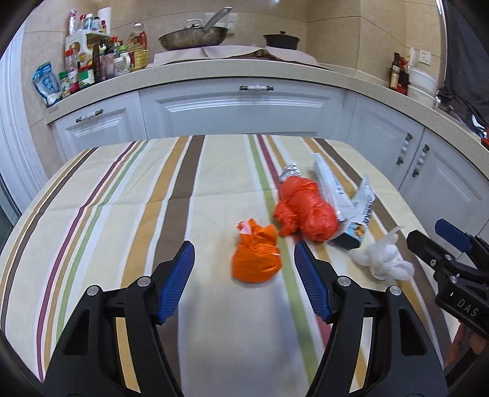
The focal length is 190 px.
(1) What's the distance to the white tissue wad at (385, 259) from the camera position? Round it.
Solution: 13 centimetres
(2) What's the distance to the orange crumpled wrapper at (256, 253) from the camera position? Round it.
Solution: 15 centimetres
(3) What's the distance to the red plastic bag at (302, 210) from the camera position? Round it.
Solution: 18 centimetres
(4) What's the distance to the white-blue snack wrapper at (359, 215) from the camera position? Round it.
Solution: 19 centimetres
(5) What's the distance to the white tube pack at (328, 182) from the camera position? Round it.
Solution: 23 centimetres
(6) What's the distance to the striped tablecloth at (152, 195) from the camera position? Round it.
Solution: 24 centimetres
